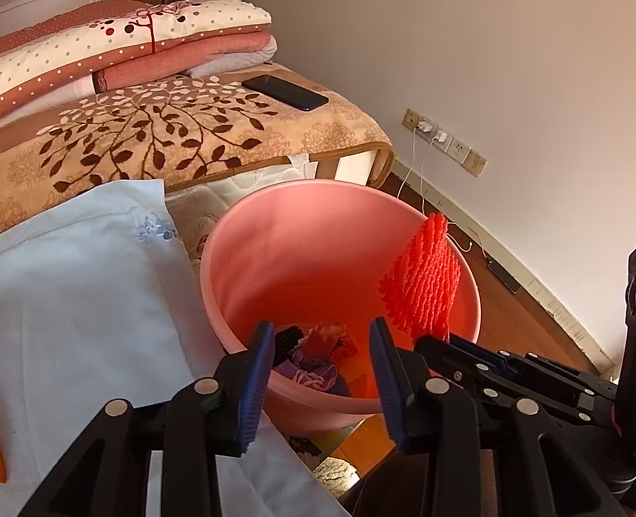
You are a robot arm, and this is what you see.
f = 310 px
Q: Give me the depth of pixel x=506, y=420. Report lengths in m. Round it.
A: 0.07 m from the camera.
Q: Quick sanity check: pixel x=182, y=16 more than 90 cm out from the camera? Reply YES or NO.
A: NO.
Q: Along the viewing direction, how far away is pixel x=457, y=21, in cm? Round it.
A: 87 cm, roughly.
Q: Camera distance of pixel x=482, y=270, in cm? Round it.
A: It's roughly 108 cm from the lens.
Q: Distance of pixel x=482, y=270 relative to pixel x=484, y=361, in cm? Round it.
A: That's roughly 109 cm.
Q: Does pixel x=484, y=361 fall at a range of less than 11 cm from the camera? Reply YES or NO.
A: NO.
